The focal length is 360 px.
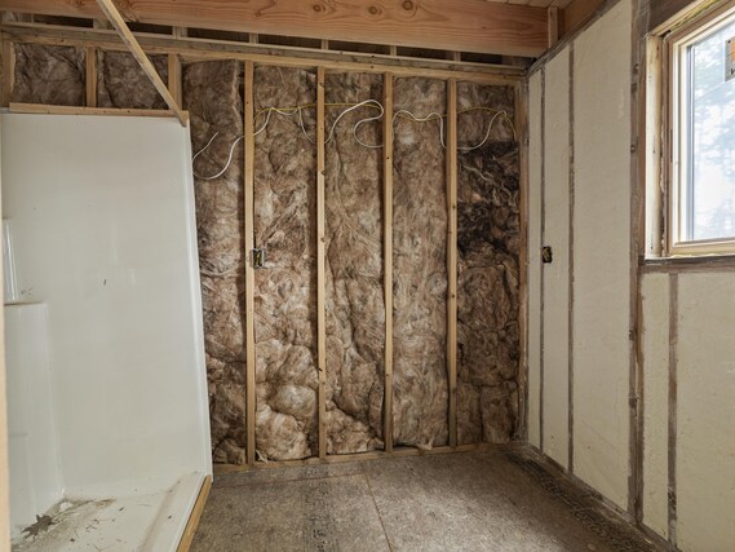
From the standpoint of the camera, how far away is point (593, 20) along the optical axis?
5.83ft

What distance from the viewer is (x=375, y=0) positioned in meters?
2.00

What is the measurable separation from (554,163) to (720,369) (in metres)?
1.26

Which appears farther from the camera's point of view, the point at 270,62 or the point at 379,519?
the point at 270,62

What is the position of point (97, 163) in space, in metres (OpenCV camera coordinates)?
(-1.38, -0.57, 1.80)

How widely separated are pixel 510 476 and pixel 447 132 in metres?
2.10

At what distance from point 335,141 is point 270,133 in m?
0.39

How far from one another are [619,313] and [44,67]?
3.25 meters

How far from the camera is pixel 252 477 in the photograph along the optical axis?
204 cm

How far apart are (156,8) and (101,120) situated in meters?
0.67

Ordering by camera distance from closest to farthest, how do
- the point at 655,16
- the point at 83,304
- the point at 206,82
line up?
the point at 655,16 < the point at 83,304 < the point at 206,82

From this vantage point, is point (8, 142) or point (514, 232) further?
point (514, 232)

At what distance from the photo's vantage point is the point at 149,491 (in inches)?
69.7

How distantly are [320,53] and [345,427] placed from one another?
2.32 metres

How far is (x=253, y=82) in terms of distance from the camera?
214 centimetres

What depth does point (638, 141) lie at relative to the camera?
1.57 m

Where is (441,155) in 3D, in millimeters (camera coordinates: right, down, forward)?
(476, -779, 2305)

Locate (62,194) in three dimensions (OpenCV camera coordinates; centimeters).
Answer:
(-152, -41, 175)

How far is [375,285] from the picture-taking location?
226 cm

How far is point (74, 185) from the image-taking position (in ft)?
5.79

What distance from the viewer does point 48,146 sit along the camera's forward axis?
1761mm

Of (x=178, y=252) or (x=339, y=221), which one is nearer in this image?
(x=178, y=252)

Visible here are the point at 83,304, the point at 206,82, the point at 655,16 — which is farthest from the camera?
the point at 206,82
